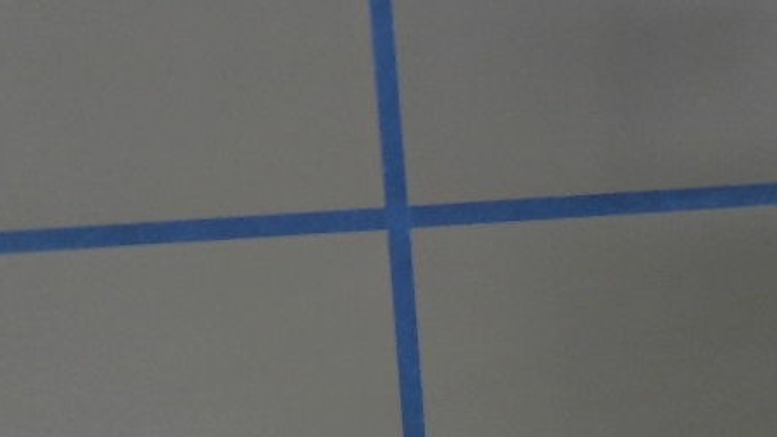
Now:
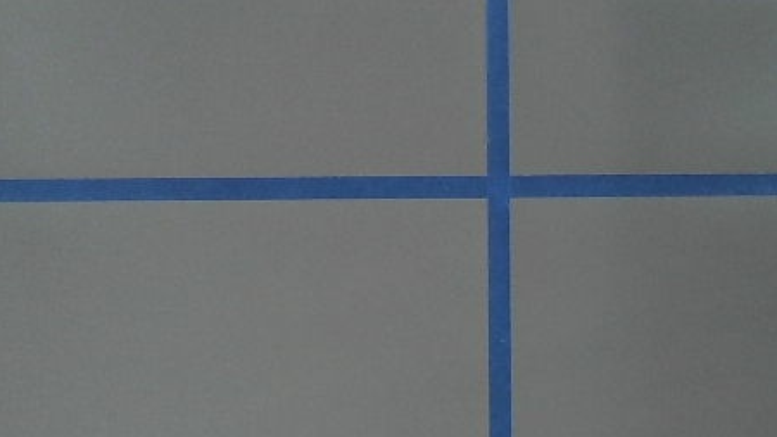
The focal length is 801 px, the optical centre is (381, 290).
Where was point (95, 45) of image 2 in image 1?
[32, 38]
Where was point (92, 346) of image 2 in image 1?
[41, 352]
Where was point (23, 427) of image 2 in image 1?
out of view
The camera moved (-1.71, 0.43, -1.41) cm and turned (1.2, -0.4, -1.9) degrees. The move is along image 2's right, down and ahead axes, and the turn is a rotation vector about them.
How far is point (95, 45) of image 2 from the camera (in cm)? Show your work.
Match in image 1: (32, 38)
Lens distortion: small
With the camera's turn undone = (32, 38) rotated by (-1.2, 0.4, 1.9) degrees = (49, 46)
Disparity in x = 49 - 95 = -46 px
Pixels from centre = 49 - 381 = -332 px
Depth = (focal length × move right - pixels from centre × move ahead) / disparity = (801 × (-1.71) - (-332) × (-1.41)) / (-46) = (-1369.71 - 468.12) / (-46) = -1837.83 / (-46) = 40.0 cm
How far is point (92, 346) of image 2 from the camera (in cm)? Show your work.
Match in image 1: (41, 352)
Lens distortion: small
With the camera's turn undone = (41, 352) rotated by (-1.2, 0.4, 1.9) degrees = (45, 357)
Disparity in x = 45 - 92 = -47 px
Pixels from centre = 45 - 381 = -336 px
Depth = (focal length × move right - pixels from centre × move ahead) / disparity = (801 × (-1.71) - (-336) × (-1.41)) / (-47) = (-1369.71 - 473.76) / (-47) = -1843.47 / (-47) = 39.2 cm
